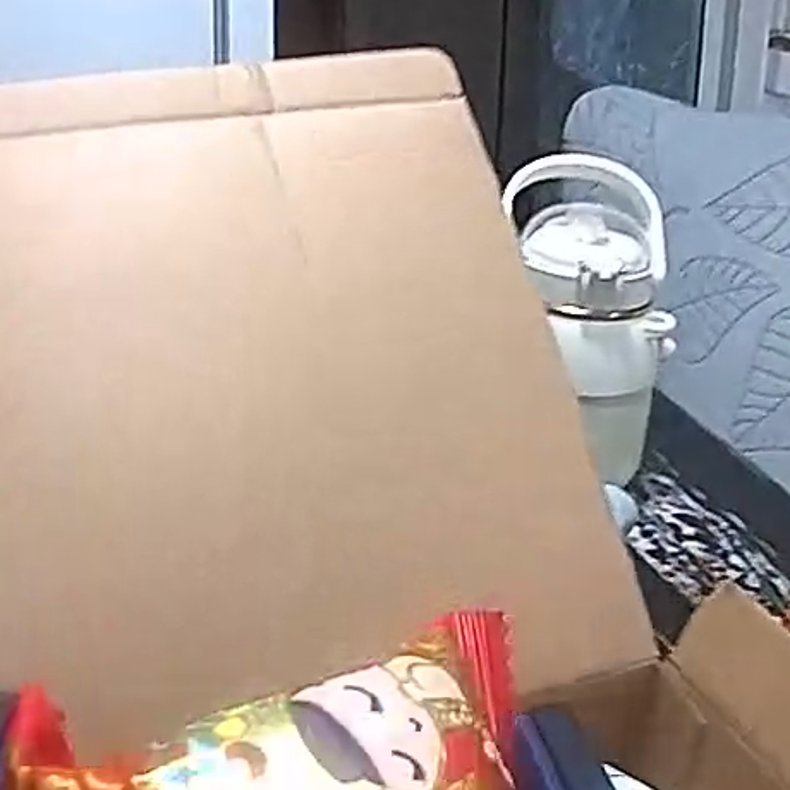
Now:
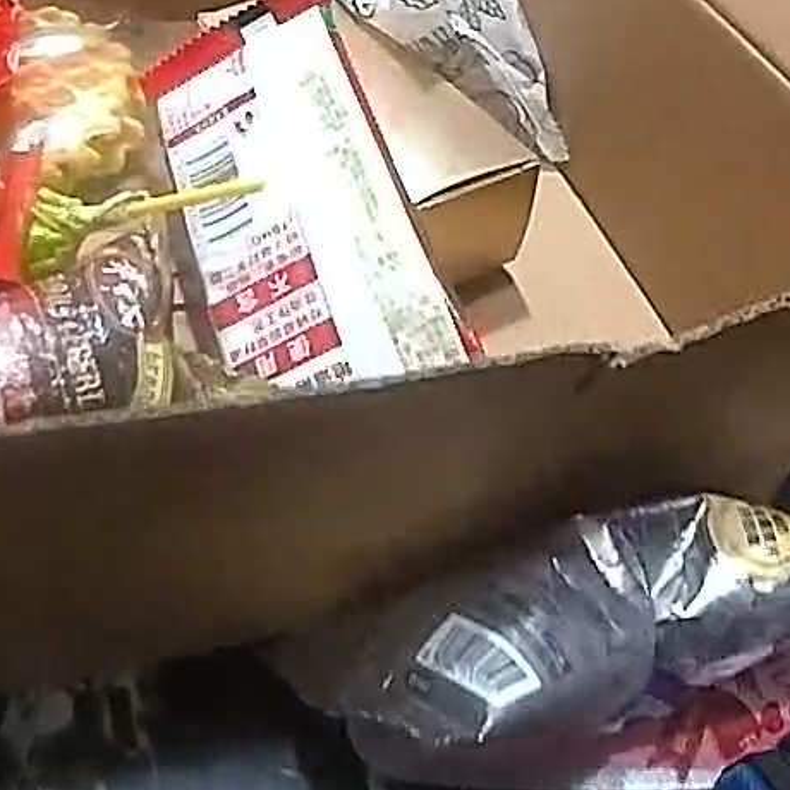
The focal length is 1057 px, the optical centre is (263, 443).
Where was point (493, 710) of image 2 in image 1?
out of view
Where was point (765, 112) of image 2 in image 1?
out of view
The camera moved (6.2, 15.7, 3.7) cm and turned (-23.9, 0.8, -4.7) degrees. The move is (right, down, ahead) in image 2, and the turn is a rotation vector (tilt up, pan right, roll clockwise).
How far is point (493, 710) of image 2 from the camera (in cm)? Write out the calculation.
Match in image 1: out of view, so can't triangulate
Estimated depth ≈ 15.5 cm
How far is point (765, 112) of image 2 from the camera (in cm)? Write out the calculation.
Match in image 1: out of view, so can't triangulate
Estimated depth ≈ 21.8 cm
